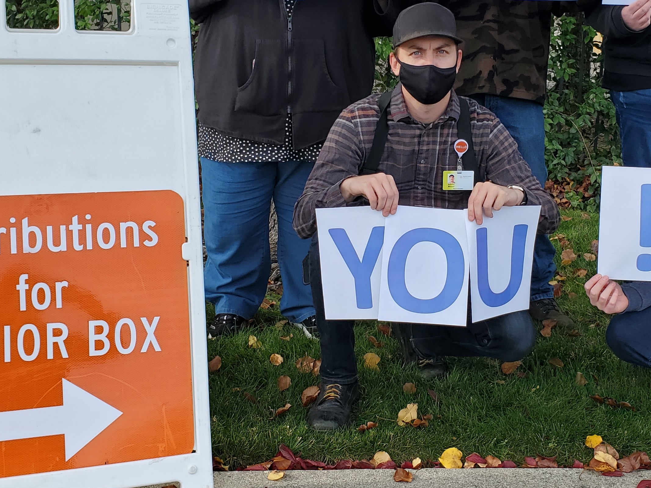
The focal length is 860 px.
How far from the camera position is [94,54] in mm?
2613

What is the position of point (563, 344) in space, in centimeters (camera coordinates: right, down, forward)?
(114, 48, 409)

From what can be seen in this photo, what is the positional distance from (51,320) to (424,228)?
1292 mm

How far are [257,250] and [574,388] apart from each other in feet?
5.32

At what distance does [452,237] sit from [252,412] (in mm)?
1039

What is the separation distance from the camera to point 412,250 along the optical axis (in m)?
3.13

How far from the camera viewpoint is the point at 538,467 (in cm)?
301

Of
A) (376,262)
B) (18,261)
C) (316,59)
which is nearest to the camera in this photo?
(18,261)

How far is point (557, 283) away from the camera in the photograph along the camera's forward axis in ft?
16.5

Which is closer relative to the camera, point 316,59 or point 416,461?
point 416,461

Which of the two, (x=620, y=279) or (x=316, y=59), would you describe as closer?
(x=620, y=279)

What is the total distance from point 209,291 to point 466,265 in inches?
64.4

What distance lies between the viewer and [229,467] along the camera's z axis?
3045mm

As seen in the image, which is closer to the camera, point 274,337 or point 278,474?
point 278,474

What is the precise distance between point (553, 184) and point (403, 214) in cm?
454

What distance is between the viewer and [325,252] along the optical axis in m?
3.12

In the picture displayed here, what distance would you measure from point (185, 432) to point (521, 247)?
1.40 meters

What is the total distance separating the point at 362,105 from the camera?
3378mm

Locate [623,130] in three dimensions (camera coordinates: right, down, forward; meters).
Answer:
(1.42, -0.54, 3.99)

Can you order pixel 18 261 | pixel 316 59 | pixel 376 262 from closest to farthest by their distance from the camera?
pixel 18 261
pixel 376 262
pixel 316 59

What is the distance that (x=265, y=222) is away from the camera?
4179 mm

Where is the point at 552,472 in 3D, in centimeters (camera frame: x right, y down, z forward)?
(78, 78, 294)

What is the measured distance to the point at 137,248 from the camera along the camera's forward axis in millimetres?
2719
